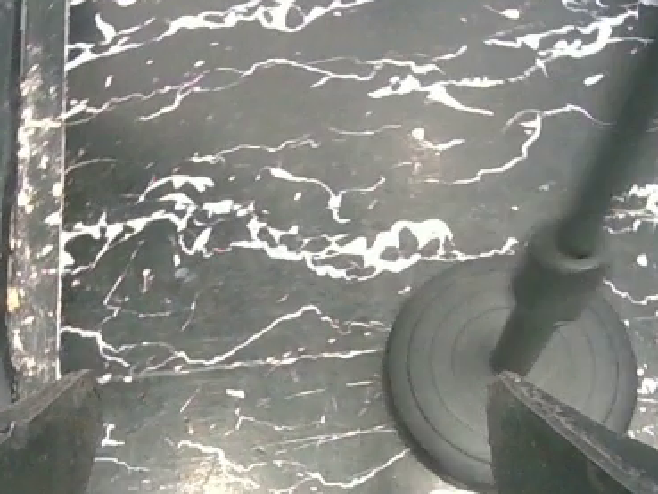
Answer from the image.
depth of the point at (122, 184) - 0.379 meters
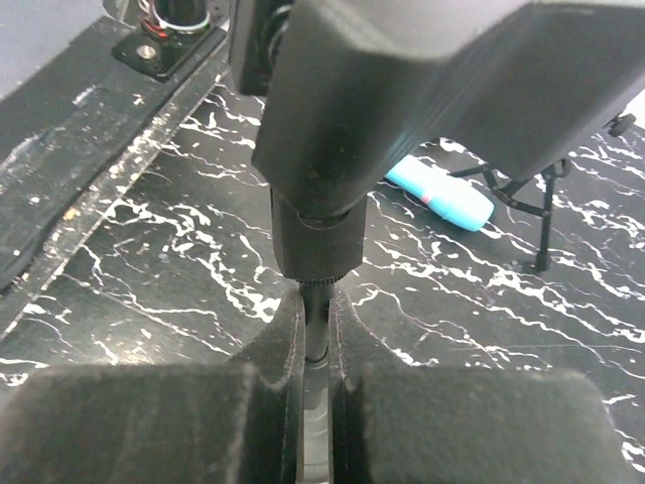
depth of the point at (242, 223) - 0.384 meters
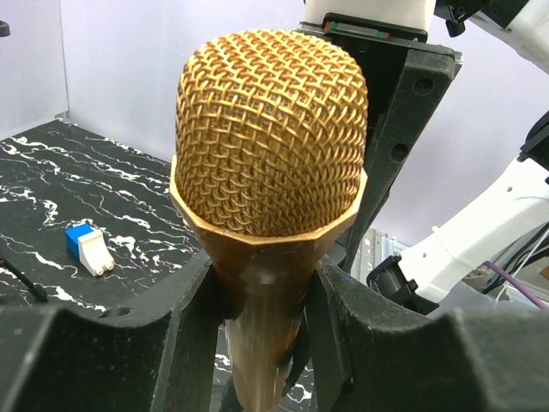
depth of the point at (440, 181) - 0.665 meters
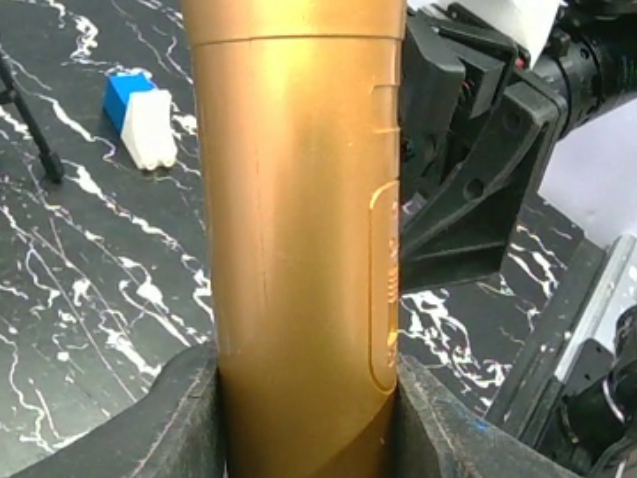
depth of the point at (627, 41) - 0.347 meters
